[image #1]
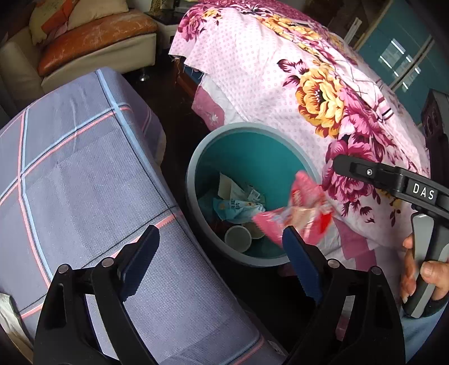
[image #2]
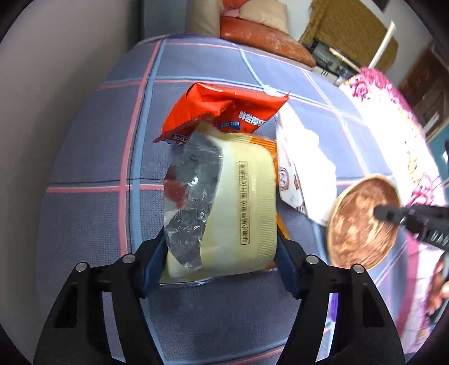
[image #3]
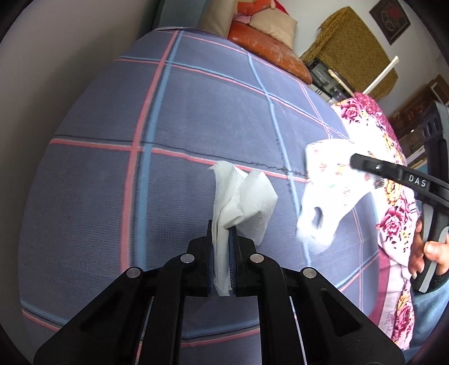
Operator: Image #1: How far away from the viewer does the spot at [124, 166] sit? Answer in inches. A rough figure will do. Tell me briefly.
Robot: It's 6 inches away.
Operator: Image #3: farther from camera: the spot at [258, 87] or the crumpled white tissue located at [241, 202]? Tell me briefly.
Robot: Probably the spot at [258, 87].
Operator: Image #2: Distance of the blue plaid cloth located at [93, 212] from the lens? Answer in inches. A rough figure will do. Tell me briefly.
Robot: Its depth is about 4 inches.
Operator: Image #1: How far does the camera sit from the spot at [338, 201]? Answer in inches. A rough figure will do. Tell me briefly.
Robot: Estimated at 10 inches.
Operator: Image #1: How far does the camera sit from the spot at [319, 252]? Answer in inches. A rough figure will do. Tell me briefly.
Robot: About 3 inches.
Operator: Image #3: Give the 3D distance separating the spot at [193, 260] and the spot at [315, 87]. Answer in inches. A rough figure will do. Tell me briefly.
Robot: Just about 64 inches.
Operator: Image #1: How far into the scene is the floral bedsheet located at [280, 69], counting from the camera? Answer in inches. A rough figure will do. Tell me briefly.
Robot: Somewhere near 10 inches.
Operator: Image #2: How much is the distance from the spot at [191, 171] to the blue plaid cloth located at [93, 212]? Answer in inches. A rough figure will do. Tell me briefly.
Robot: Roughly 4 inches in a straight line.
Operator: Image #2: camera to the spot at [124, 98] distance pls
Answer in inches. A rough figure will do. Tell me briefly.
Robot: Estimated at 7 inches.
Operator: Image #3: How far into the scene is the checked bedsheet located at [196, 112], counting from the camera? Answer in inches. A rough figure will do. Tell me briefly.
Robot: Around 7 inches.
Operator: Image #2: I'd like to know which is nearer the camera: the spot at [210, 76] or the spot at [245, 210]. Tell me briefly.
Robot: It looks like the spot at [245, 210] is nearer.
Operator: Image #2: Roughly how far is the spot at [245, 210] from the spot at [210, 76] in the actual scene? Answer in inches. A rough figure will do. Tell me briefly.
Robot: I get 9 inches.
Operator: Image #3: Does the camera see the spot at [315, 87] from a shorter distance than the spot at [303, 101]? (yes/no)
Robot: no
